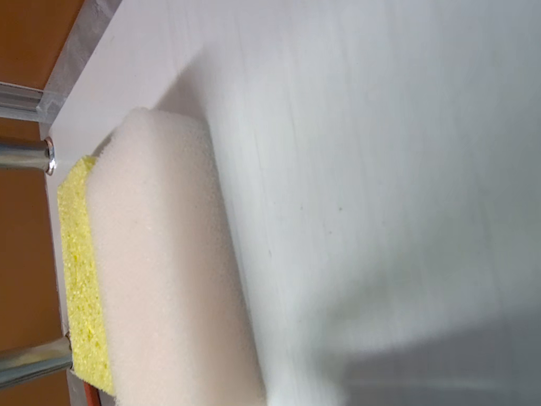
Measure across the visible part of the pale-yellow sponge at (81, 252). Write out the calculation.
True span ~ 12.4 cm
Edge pixels: (75, 164), (92, 384)
Span in pixels = sqrt((92 - 75)**2 + (384 - 164)**2) = 221 px
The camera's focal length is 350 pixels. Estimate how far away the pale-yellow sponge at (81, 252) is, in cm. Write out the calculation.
Depth = focal length * true span / span in pixels = 350 * 12.4 / 221 = 19.6 cm
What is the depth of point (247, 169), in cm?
12.5
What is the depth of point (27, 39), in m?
0.526
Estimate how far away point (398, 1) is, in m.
0.084
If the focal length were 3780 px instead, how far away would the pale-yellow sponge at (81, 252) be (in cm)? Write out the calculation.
Depth = focal length * true span / span in pixels = 3780 * 12.4 / 221 = 212.1 cm
